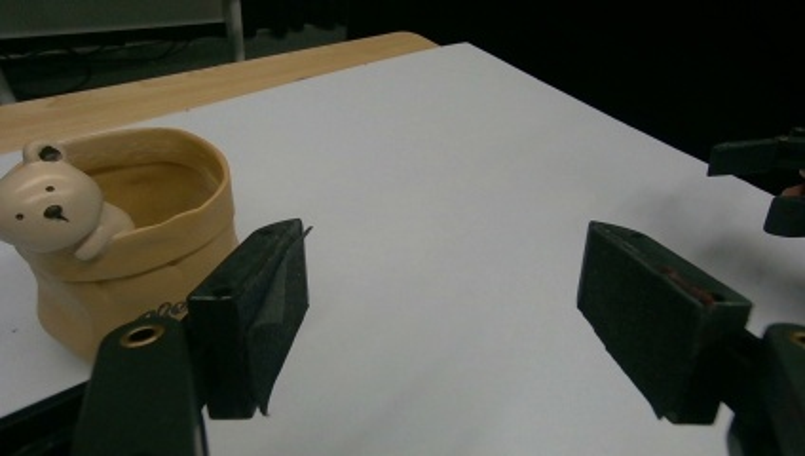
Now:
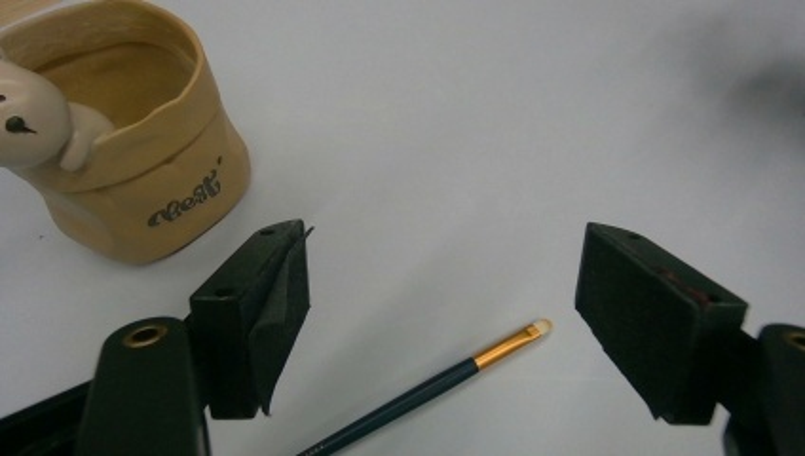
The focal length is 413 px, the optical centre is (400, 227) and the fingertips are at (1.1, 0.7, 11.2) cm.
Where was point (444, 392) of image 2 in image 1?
out of view
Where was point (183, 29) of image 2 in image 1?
[216, 155]
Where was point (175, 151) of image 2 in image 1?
[182, 254]
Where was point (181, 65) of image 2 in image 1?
[205, 185]
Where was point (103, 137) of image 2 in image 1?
[123, 233]
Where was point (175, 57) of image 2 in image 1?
[202, 178]
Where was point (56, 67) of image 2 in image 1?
[95, 174]
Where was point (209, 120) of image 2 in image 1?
[220, 231]
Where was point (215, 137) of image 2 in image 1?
[220, 248]
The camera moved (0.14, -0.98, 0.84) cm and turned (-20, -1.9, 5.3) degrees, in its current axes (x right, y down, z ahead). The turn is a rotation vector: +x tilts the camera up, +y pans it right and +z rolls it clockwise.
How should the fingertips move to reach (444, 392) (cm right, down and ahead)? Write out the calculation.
In image 1: out of view, so can't triangulate
Estimated depth ≈ 18.0 cm
Right of the camera = (x − centre x) × depth ÷ focal length = (444 − 400) × 18.0 ÷ 413 = 1.9 cm
Down from the camera = (y − centre y) × depth ÷ focal length = (392 − 227) × 18.0 ÷ 413 = 7.2 cm
Offset = (right, down, depth) − fingertips = (1.9, 7.2, 18.0) − (1.1, 0.7, 11.2) = (0.8, 6.5, 6.8) cm
Between the fingers? no
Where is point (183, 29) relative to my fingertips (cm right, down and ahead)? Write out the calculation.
In image 1: (216, 155)
Lens distortion: small, but the shift is too small to rely on once the turn is undone
Estimated depth ≈ 15.5 cm
Right of the camera ≈ -8.3 cm
Down from the camera ≈ -7.5 cm
Offset = (right, down, depth) − fingertips = (-8.3, -7.5, 15.5) − (1.1, 0.7, 11.2) = (-9.4, -8.2, 4.3) cm
Between the fingers? no
